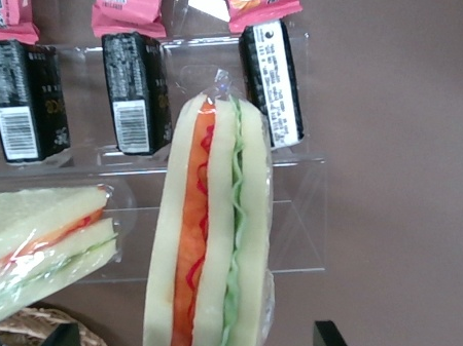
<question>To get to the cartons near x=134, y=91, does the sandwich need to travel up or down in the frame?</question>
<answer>up</answer>
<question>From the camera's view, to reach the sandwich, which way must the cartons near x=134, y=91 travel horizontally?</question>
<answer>right</answer>
